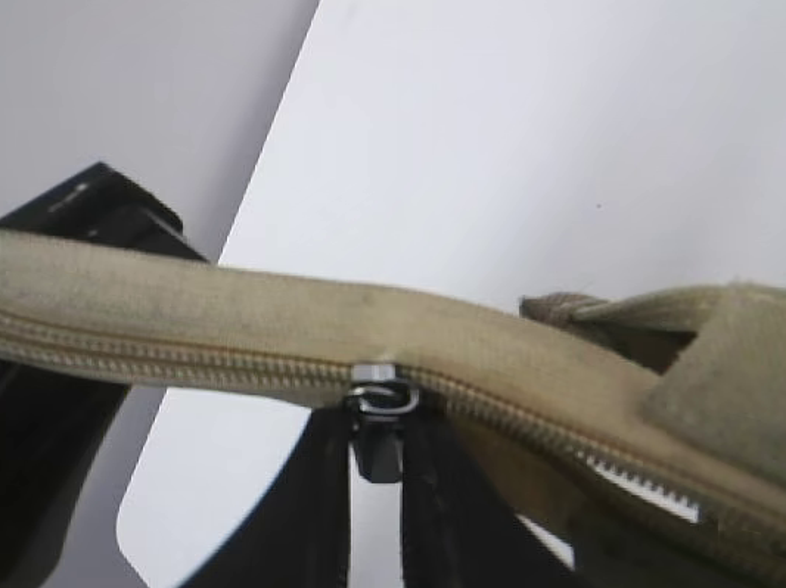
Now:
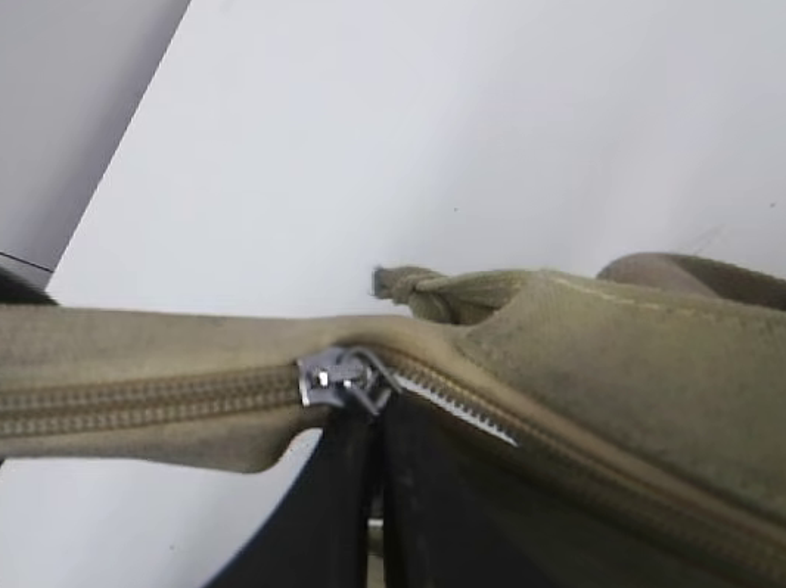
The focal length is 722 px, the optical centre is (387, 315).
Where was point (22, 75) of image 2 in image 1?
[149, 121]
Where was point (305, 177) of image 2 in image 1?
[424, 186]
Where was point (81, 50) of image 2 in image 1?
[200, 89]
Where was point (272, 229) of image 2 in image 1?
[393, 243]
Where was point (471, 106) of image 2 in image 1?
[598, 87]
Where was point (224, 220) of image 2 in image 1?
[346, 239]
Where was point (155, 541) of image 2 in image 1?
hidden
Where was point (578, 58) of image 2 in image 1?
[720, 14]
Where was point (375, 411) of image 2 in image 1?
on the gripper
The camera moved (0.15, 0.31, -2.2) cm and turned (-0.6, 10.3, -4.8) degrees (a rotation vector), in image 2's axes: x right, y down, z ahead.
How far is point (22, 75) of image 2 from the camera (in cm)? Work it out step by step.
Same point in image 1: (149, 121)
Lens distortion: small
Without the rotation = (149, 121) rotated by (0.6, -10.3, 4.8) degrees = (13, 71)
Shift in x = 13 - 22 = -9 px, too small to triangulate
Estimated depth ≈ 56.1 cm
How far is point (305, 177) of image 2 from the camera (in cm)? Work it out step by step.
Same point in image 1: (424, 186)
Lens distortion: small
Without the rotation = (424, 186) rotated by (0.6, -10.3, 4.8) degrees = (305, 176)
Shift in y = 176 - 177 = -1 px, too small to triangulate
Estimated depth ≈ 43.0 cm
